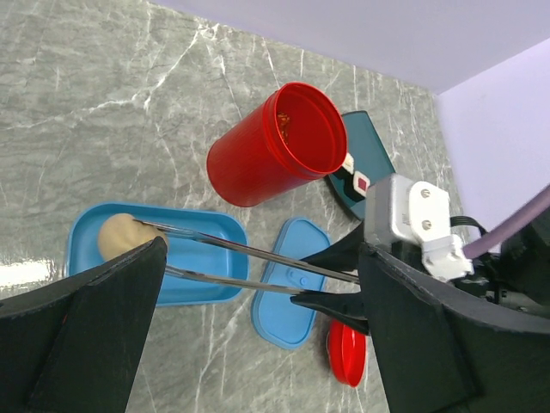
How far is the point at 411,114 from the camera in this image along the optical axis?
32.22 inches

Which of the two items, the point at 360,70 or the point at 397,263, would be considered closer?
the point at 397,263

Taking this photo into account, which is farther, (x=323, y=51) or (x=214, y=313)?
(x=323, y=51)

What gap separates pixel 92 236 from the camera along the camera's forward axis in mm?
343

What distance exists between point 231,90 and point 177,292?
301 mm

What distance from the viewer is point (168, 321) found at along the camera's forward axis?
1.229 feet

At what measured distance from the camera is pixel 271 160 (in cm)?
35.0

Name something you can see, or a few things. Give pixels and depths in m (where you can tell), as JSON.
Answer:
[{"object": "lunch box", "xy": [202, 228]}, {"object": "beige ball", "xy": [119, 237], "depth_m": 0.312}, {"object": "desk", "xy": [77, 103], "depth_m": 0.370}]

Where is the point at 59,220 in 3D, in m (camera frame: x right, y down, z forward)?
(-0.215, 0.012, 0.335)

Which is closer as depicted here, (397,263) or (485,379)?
(485,379)

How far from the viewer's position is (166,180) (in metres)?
0.411

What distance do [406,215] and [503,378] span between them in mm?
137

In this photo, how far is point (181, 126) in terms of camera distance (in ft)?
1.444

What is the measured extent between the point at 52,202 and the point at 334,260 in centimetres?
28.4

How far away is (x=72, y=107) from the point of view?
0.366 meters

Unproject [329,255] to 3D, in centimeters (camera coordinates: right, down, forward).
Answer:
(5.0, 4.2, 30.4)

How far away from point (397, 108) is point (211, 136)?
1.678 feet

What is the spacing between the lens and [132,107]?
1.332 ft
